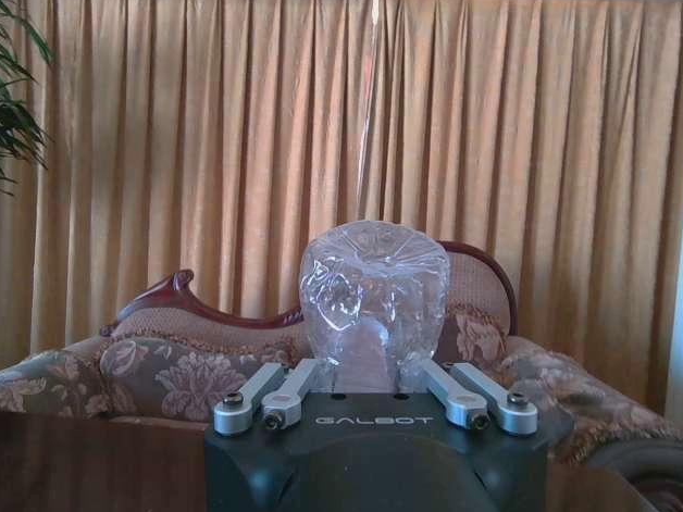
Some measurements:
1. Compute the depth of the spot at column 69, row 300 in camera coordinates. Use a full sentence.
In camera coordinates, the spot at column 69, row 300 has a depth of 2326mm.
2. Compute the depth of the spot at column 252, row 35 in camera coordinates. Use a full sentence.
In camera coordinates, the spot at column 252, row 35 has a depth of 2245mm.
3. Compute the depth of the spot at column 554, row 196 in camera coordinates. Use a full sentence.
In camera coordinates, the spot at column 554, row 196 has a depth of 2230mm.
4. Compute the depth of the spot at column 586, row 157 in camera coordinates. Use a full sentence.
In camera coordinates, the spot at column 586, row 157 has a depth of 2218mm.
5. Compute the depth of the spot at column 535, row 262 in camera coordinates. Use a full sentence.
In camera coordinates, the spot at column 535, row 262 has a depth of 2252mm.
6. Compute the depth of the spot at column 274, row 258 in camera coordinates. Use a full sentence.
In camera coordinates, the spot at column 274, row 258 has a depth of 2292mm.
